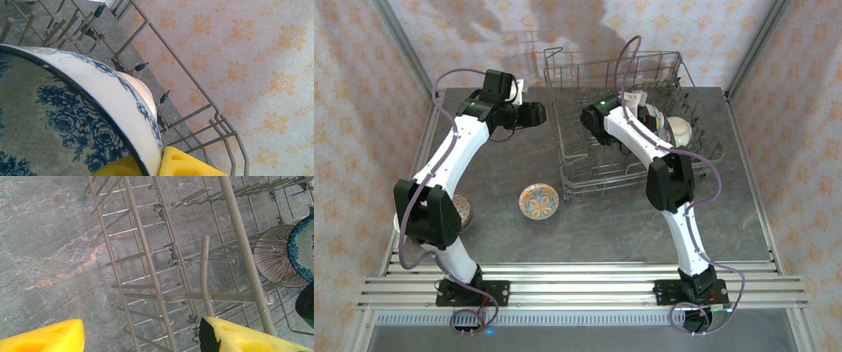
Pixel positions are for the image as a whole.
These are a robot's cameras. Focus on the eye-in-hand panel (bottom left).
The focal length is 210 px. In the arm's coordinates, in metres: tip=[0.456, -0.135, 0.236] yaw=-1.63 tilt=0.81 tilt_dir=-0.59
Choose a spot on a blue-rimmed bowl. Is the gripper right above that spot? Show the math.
Blue-rimmed bowl: pixel (303, 247)
Where the gripper would land: (66, 308)
Offset right in the image ≈ 0.330 m
Offset up in the image ≈ 0.089 m
Image right, in the arm's axes = (cos(yaw), sin(yaw)) = (cos(-1.63), sin(-1.63)) = (-0.059, -0.998)
Image up, in the arm's axes = (-sin(yaw), cos(yaw)) = (0.998, -0.059)
Move = offset right × image right + offset up × image up = 0.330 × (-0.059, -0.998) + 0.089 × (0.998, -0.059) = (0.069, -0.335) m
Target = tip + move = (0.456, -0.135) + (0.069, -0.335) = (0.525, -0.470) m
Distance to move = √(0.069² + (-0.335)²) = 0.342 m
Lined up (within 0.02 m)? 0.342 ≥ 0.02, so no
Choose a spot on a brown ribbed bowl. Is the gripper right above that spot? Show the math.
Brown ribbed bowl: pixel (273, 255)
Where the gripper would land: (66, 308)
Offset right in the image ≈ 0.366 m
Offset up in the image ≈ 0.091 m
Image right, in the arm's axes = (cos(yaw), sin(yaw)) = (cos(-1.63), sin(-1.63)) = (-0.059, -0.998)
Image up, in the arm's axes = (-sin(yaw), cos(yaw)) = (0.998, -0.059)
Move = offset right × image right + offset up × image up = 0.366 × (-0.059, -0.998) + 0.091 × (0.998, -0.059) = (0.069, -0.371) m
Target = tip + move = (0.456, -0.135) + (0.069, -0.371) = (0.525, -0.506) m
Distance to move = √(0.069² + (-0.371)²) = 0.377 m
Lined up (within 0.02 m)? 0.377 ≥ 0.02, so no
